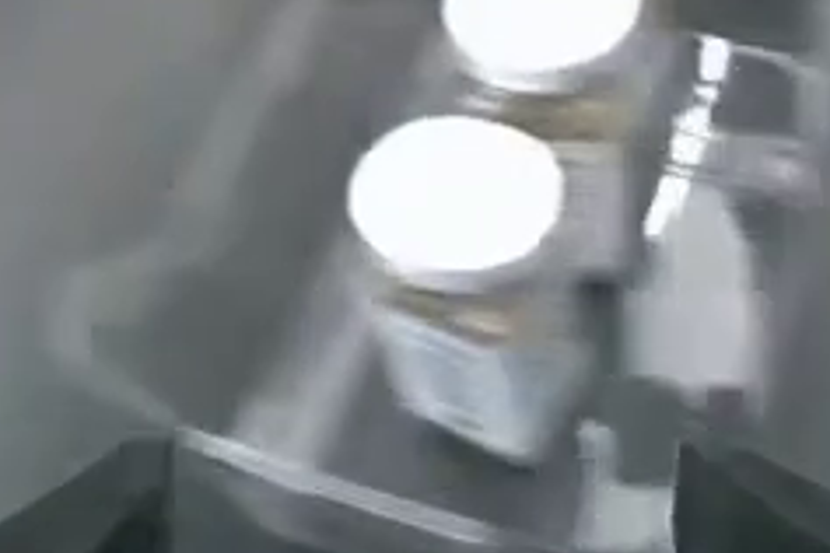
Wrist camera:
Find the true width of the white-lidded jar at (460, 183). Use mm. roughly 52 millimeters
